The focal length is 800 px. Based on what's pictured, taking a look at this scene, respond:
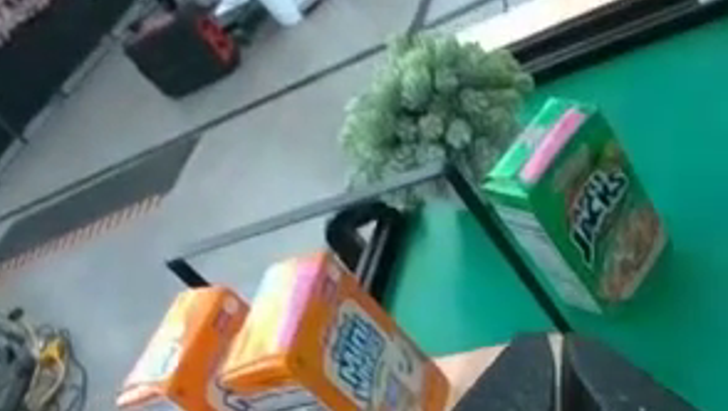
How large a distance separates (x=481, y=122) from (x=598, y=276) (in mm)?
165

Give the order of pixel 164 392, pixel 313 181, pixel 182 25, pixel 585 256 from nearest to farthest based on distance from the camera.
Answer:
pixel 164 392, pixel 585 256, pixel 313 181, pixel 182 25

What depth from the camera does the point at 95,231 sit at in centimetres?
376.9

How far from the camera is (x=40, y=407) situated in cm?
287.6

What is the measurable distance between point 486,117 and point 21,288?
3.636 meters

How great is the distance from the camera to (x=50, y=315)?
11.097 feet

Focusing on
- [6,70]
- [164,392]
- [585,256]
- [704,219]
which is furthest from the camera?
[6,70]

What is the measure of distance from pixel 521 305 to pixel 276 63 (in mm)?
3529

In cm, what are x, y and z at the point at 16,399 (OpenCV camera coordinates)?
(-120.6, 68.8, 300.2)

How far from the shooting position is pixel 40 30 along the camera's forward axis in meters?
5.749

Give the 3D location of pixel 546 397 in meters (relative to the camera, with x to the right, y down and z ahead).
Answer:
(0.019, 0.020, 0.081)

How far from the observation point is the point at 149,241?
3328mm

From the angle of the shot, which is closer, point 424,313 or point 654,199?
point 654,199

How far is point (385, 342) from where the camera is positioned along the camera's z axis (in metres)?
0.429

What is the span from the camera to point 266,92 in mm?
3774

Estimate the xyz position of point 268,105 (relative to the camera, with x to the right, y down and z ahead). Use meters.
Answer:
(-0.400, -0.436, 3.628)

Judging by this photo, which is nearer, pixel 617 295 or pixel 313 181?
pixel 617 295

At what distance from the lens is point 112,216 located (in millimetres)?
3777

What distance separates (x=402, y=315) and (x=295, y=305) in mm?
233

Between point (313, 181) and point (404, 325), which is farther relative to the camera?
point (313, 181)

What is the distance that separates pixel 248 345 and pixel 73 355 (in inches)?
111.69

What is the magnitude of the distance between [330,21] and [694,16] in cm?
339.6

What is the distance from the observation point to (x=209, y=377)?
43.2 cm
